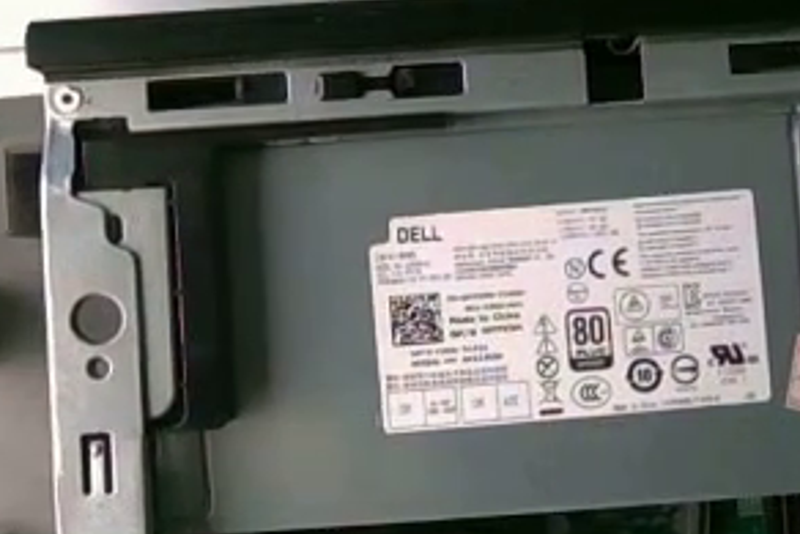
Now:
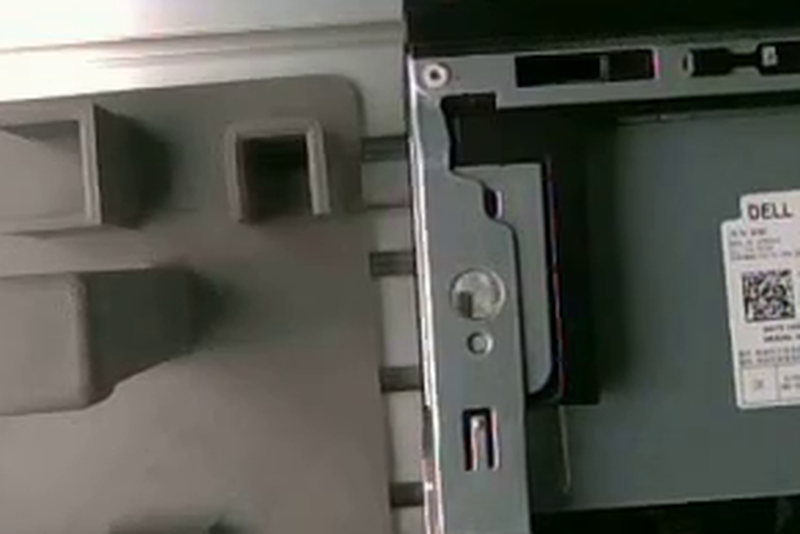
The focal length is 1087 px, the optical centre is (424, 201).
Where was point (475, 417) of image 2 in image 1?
[94, 442]
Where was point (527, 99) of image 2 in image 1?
[159, 123]
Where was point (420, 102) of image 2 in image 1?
[53, 126]
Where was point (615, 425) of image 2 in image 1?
[258, 450]
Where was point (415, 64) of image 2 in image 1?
[48, 88]
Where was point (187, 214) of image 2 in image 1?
out of view
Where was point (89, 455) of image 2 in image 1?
out of view
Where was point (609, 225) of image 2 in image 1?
[254, 249]
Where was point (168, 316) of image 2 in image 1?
out of view
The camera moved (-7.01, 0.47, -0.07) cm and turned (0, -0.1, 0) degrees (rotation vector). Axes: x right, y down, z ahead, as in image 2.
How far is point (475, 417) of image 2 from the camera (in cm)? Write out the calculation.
In image 1: (94, 442)
Lens distortion: small
With the camera's turn undone = (94, 442) rotated by (0, 0.1, 0) degrees = (96, 442)
Parallax in x = 96 - 475 = -379 px
Pixels from centre = 96 - 424 = -328 px
Depth = (focal length · move right - pixels from centre · move ahead) / parallax = (1087 · (-7.01) - (-328) · (-0.07)) / (-379) = (-7619.87 - 22.96) / (-379) = -7642.83 / (-379) = 20.2 cm
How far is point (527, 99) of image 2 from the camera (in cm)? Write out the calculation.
In image 1: (159, 123)
Lens distortion: small
With the camera's turn undone = (159, 123) rotated by (0, 0.1, 0) degrees = (161, 123)
Parallax in x = 161 - 527 = -366 px
Pixels from centre = 161 - 424 = -263 px
Depth = (focal length · move right - pixels from centre · move ahead) / parallax = (1087 · (-7.01) - (-263) · (-0.07)) / (-366) = (-7619.87 - 18.41) / (-366) = -7638.28 / (-366) = 20.9 cm
